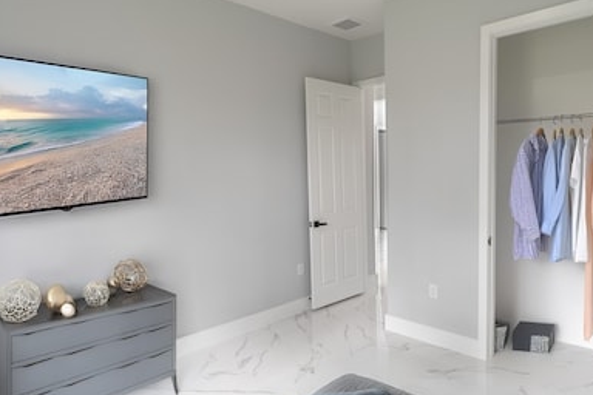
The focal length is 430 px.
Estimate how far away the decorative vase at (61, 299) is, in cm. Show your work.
Edges: (62, 286), (62, 317)
True size ≈ 16.2 cm
Size in the image = 317 - 286 = 31 px
Depth = focal length × true size / size in the image = 430 × 16.2 / 31 = 224.7 cm
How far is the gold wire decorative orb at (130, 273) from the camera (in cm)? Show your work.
Edges: (109, 278), (147, 278)
True size ≈ 23.5 cm
Size in the image = 147 - 109 = 38 px
Depth = focal length × true size / size in the image = 430 × 23.5 / 38 = 265.9 cm
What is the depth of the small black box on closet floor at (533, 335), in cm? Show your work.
Edges: (511, 337), (555, 336)
True size ≈ 32.0 cm
Size in the image = √((555 - 511)² + (337 - 336)²) = 44 px
Depth = focal length × true size / size in the image = 430 × 32.0 / 44 = 312.7 cm
